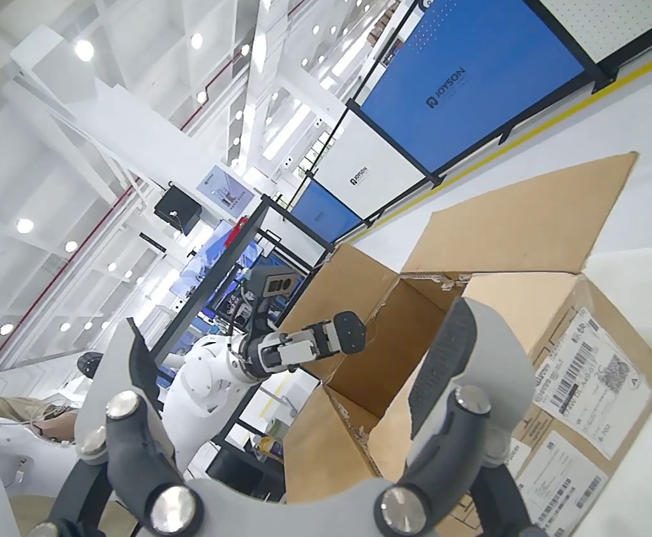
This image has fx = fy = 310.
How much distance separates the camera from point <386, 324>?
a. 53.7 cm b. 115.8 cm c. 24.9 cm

a. 53.7 cm

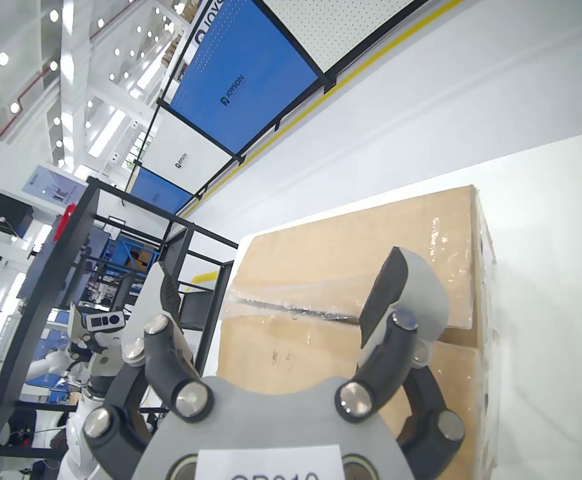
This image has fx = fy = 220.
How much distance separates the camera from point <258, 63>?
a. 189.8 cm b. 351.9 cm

a. 189.8 cm

